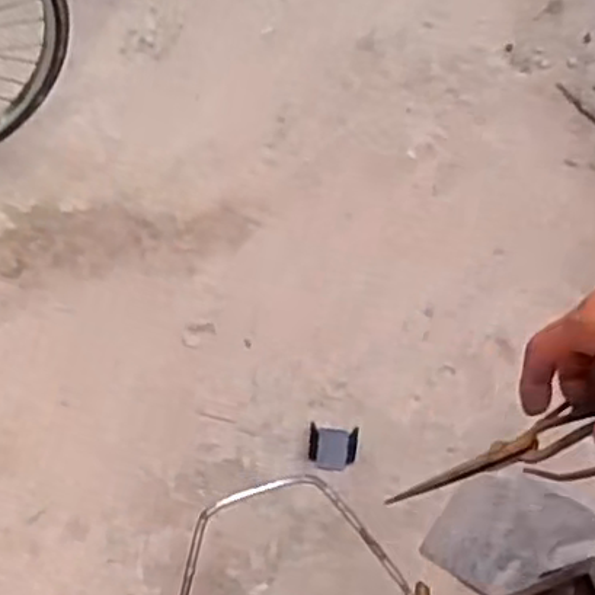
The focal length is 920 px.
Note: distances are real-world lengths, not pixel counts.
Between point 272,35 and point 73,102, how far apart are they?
43.7 centimetres

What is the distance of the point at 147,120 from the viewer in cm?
185.9

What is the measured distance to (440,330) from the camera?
1598mm

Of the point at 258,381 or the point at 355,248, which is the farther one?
the point at 355,248

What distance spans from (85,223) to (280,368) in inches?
18.14

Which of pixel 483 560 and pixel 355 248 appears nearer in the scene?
pixel 483 560

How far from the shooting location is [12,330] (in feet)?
5.10

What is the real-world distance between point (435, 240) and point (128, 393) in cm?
63.2

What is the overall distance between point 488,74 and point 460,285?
0.55m

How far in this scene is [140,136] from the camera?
1854mm

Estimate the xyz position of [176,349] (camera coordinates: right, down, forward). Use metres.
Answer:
(-0.204, 0.090, 1.548)

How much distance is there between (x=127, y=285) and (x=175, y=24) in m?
0.64

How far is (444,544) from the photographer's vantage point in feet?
4.48

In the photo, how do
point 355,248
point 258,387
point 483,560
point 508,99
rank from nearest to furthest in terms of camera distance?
point 483,560 < point 258,387 < point 355,248 < point 508,99

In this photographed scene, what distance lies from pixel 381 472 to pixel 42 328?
2.046ft

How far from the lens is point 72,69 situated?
1.86 m

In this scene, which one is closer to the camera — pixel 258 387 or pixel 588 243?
pixel 258 387

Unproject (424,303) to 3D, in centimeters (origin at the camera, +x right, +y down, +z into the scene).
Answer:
(22.6, 1.2, 163.5)

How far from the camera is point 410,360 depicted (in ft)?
5.13

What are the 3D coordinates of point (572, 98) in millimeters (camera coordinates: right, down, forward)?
(566, -407, 1925)

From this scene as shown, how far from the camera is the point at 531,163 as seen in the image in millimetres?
1811

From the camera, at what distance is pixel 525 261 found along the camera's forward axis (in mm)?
1690

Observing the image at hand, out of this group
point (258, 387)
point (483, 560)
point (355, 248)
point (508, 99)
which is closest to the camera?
point (483, 560)
